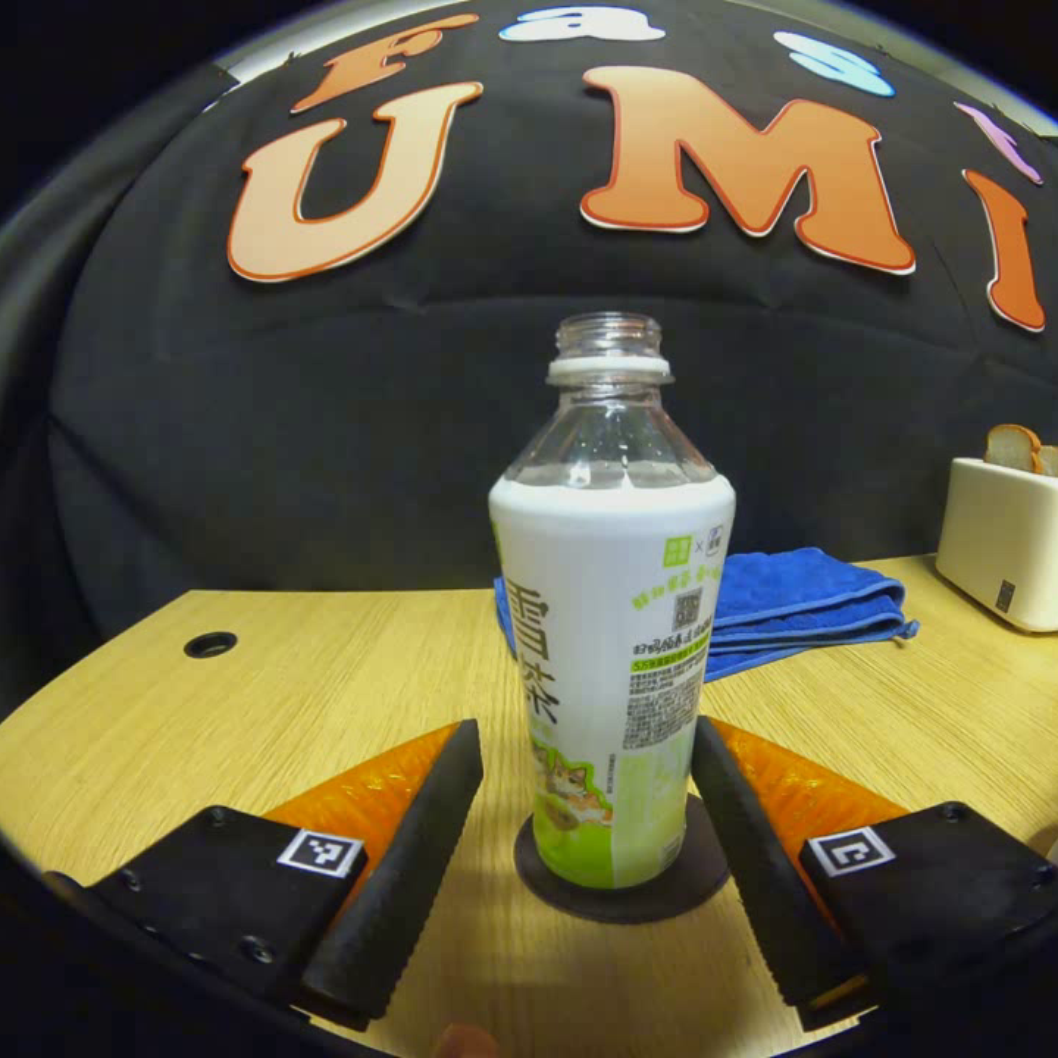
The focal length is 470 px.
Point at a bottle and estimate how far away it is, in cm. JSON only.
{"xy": [612, 497], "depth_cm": 8.6}
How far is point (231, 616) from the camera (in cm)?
37.6
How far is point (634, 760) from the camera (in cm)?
10.6
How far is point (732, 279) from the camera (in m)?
0.36
